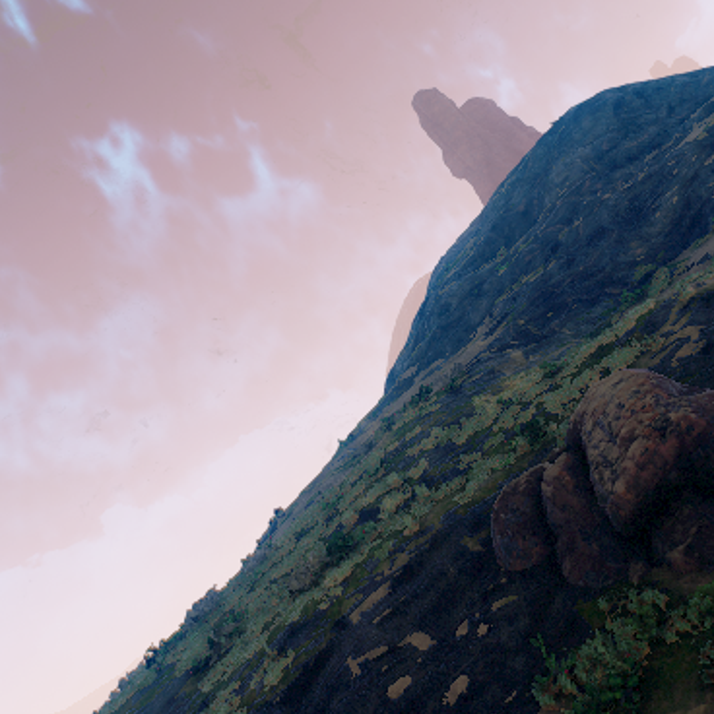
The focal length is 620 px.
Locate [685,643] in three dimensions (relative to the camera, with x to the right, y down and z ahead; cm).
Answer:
(410, 348, 784)

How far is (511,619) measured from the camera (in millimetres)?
10449

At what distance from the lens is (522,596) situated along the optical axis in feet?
35.1

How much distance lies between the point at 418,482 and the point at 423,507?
2.60 m

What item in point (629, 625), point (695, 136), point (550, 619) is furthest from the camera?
point (695, 136)

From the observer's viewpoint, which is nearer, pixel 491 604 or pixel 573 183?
pixel 491 604

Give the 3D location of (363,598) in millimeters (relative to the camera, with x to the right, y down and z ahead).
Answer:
(254, 4802, 13600)

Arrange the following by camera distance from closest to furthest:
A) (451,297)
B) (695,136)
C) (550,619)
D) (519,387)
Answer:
(550,619) → (519,387) → (695,136) → (451,297)

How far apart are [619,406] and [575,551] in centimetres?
249

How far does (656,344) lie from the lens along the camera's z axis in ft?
48.2

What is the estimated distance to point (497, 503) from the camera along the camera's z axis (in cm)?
1188

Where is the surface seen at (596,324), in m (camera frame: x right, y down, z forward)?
(9.61, -1.31, 23.84)

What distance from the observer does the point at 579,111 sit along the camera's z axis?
44.1 metres

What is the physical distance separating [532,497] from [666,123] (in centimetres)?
3325

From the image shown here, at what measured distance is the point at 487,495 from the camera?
14.0 meters

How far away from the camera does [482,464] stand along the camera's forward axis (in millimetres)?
16153

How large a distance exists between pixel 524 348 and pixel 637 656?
18.7 metres

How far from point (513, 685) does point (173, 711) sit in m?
10.4

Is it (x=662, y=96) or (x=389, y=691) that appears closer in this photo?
(x=389, y=691)

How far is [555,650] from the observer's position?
9.46 meters

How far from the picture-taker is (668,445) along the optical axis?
9.23 meters

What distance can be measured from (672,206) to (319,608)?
73.1 ft

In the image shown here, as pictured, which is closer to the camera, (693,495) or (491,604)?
(693,495)
